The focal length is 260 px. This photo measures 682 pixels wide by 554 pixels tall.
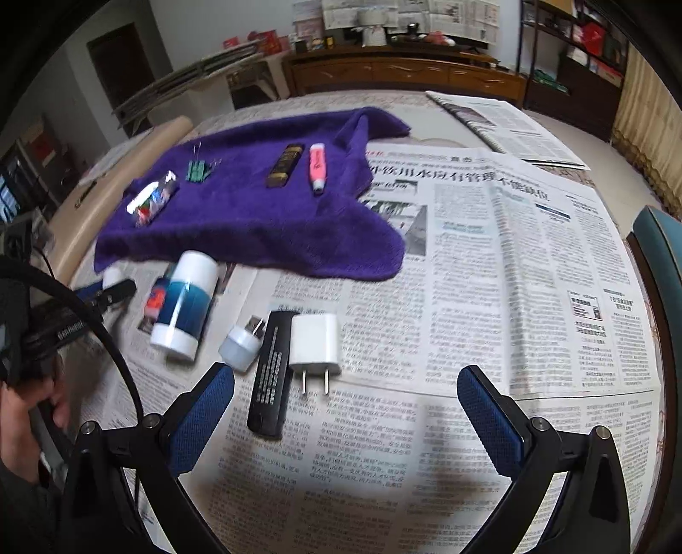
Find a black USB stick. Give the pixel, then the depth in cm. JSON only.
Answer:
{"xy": [271, 379], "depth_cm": 14.2}

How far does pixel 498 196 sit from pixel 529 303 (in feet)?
0.37

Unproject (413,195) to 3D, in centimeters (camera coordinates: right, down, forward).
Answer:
(6.2, -8.7, 22.4)

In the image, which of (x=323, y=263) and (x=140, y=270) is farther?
(x=140, y=270)

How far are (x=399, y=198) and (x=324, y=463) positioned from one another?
0.21 meters

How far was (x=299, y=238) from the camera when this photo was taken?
0.17m

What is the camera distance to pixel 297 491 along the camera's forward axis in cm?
11.6

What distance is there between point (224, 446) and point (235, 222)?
15.6cm

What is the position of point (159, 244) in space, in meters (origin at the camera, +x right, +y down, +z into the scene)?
(-0.179, -0.045, 0.204)

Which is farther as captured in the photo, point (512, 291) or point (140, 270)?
point (140, 270)

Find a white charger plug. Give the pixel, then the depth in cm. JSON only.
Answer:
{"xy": [314, 345], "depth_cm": 13.6}

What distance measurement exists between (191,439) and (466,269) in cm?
18.9

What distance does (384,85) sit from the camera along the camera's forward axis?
1.49 m

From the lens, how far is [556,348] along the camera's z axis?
0.13m

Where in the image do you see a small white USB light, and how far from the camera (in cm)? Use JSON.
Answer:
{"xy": [241, 341], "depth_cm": 14.6}

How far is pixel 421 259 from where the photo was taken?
0.19 m

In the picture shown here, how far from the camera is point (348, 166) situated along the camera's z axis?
0.652ft

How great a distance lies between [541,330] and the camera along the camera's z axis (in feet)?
0.46

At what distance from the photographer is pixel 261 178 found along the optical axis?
26.2 centimetres

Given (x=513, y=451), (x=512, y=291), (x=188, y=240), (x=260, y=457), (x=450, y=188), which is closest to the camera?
(x=513, y=451)
